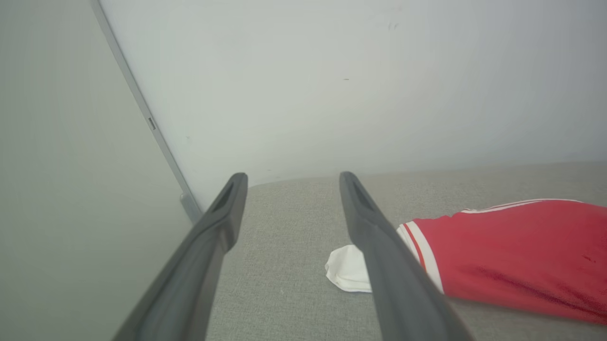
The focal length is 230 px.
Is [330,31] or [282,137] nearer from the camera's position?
[330,31]

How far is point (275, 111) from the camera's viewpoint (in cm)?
62.2

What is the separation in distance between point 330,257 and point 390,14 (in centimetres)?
48.1

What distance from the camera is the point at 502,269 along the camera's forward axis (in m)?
0.192

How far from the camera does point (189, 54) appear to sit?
597 mm

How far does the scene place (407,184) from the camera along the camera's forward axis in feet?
1.306

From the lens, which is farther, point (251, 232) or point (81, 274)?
point (81, 274)

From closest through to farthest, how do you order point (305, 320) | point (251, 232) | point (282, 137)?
point (305, 320) < point (251, 232) < point (282, 137)

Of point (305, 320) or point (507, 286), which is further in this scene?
point (305, 320)

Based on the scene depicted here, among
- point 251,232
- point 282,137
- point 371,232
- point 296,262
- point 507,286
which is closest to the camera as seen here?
point 371,232

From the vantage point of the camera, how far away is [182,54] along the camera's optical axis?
60.0 centimetres

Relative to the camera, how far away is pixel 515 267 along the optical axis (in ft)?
0.624

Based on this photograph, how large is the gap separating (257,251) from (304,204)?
11.6 cm

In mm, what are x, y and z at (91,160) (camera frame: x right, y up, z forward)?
(-504, 10, 541)

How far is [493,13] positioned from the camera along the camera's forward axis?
420 millimetres

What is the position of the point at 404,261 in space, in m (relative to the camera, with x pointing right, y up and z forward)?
(0.028, -0.026, 0.062)

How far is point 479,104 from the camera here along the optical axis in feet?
1.644

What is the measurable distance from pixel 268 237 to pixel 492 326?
0.273m

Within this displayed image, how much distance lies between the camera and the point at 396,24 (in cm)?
46.8

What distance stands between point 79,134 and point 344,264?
2.115 feet

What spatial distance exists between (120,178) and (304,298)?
61.3 centimetres

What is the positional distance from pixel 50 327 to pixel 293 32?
80.7 cm

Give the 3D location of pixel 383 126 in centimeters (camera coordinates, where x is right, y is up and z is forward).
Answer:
(20.4, 9.4, 57.5)
